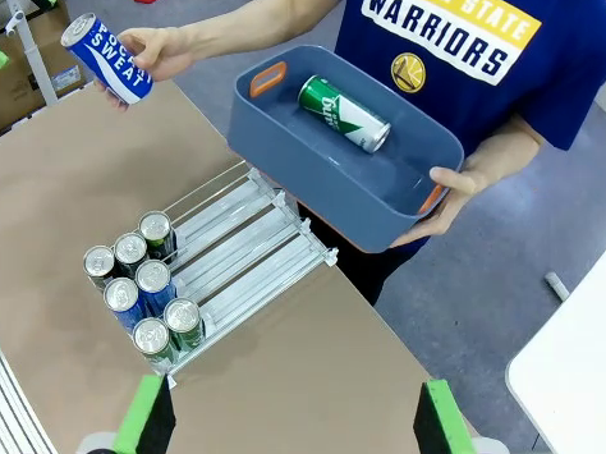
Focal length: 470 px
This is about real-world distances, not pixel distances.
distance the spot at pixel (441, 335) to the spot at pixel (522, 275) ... 0.46 m
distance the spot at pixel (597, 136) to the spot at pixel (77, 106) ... 2.49 m
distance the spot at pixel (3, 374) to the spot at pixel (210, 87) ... 1.79 m
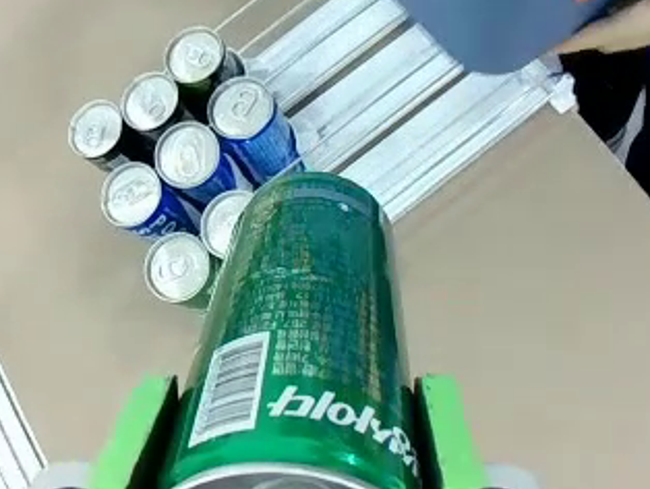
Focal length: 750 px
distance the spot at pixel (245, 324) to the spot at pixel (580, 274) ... 0.52 m
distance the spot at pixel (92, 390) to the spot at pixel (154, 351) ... 0.08 m
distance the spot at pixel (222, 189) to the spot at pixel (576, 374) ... 0.33 m
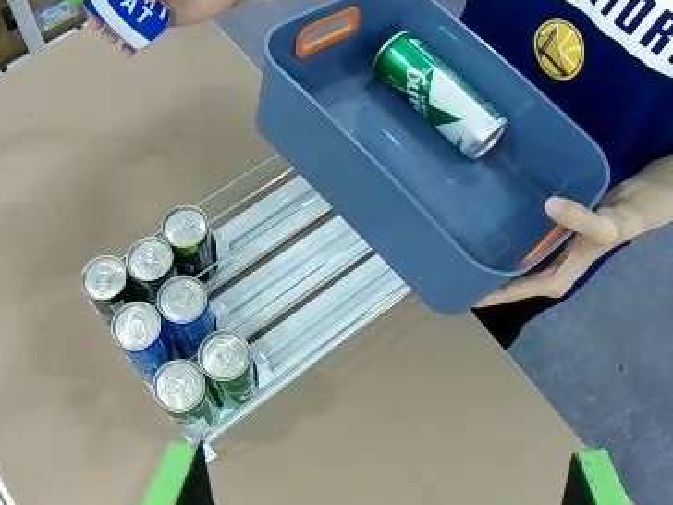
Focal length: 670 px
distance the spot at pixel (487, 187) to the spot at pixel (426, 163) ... 0.07 m
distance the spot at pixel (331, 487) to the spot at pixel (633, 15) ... 0.58 m
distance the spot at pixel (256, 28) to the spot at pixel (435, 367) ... 1.77 m
